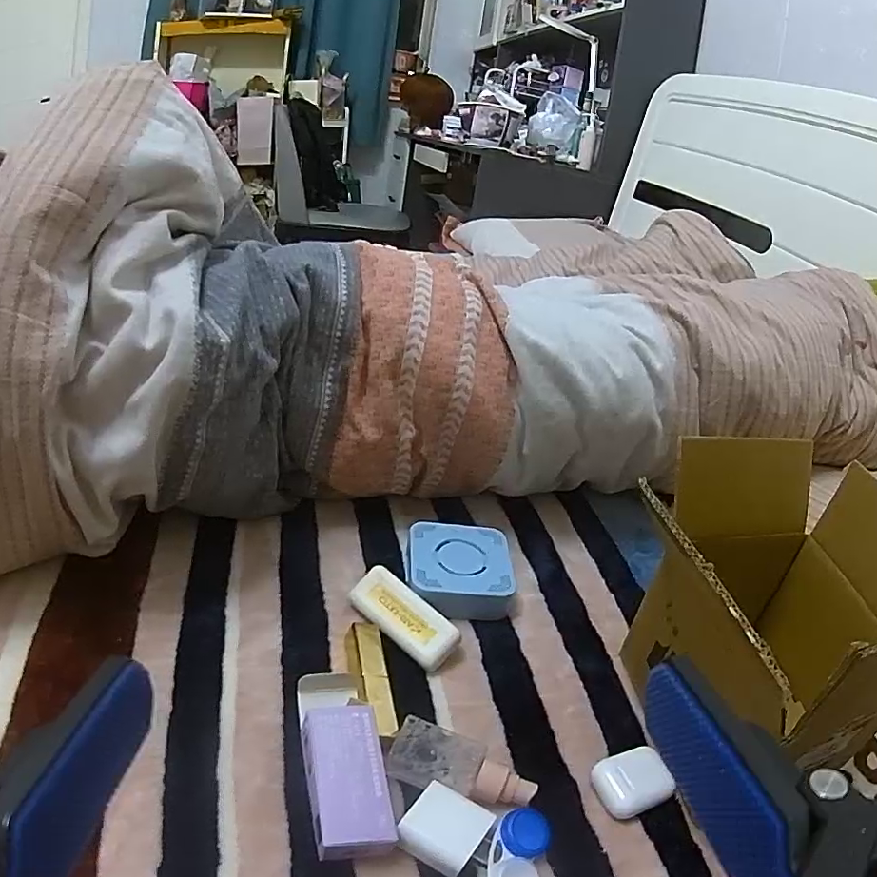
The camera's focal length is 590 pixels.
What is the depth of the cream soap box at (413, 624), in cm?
43.5
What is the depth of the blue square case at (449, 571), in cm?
45.8
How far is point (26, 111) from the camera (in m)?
2.071
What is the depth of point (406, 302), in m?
0.448
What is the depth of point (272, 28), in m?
2.004
